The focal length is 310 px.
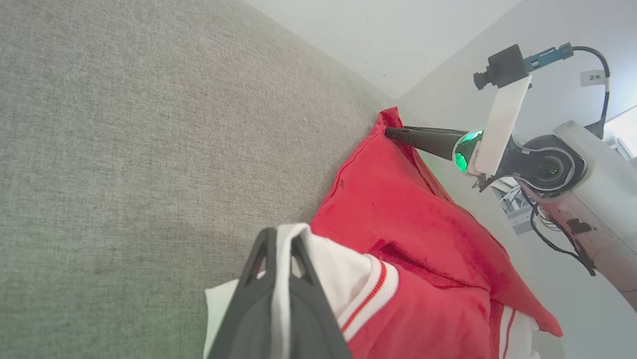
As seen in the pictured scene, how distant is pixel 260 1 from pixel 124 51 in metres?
0.42

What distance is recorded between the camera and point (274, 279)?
75mm

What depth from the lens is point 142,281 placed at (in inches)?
4.89

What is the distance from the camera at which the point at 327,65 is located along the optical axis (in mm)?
380

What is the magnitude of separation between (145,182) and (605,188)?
35.4 cm

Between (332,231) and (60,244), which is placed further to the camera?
(332,231)

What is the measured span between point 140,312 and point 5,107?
0.348 feet

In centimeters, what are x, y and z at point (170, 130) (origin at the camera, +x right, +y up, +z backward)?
(-8.3, 2.8, -16.8)

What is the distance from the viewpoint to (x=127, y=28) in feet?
0.60

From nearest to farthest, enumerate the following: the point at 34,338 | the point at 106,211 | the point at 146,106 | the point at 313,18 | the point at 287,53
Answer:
1. the point at 34,338
2. the point at 106,211
3. the point at 146,106
4. the point at 287,53
5. the point at 313,18

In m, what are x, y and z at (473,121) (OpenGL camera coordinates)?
(0.473, 0.177, -1.011)

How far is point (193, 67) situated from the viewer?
0.675 ft

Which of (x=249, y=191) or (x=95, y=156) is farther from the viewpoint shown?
(x=249, y=191)

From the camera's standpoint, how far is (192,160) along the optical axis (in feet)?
0.55

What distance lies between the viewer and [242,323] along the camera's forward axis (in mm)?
63

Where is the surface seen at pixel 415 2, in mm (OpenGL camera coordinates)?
(180, 333, -605)

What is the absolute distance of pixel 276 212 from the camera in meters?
0.19

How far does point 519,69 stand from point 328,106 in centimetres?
17.2

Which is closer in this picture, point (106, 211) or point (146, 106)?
point (106, 211)

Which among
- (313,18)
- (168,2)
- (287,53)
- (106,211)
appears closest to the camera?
(106,211)

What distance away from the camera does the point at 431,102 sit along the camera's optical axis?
88.9 cm

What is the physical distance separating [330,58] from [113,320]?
37.1 cm

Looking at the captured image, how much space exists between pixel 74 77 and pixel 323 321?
0.555ft
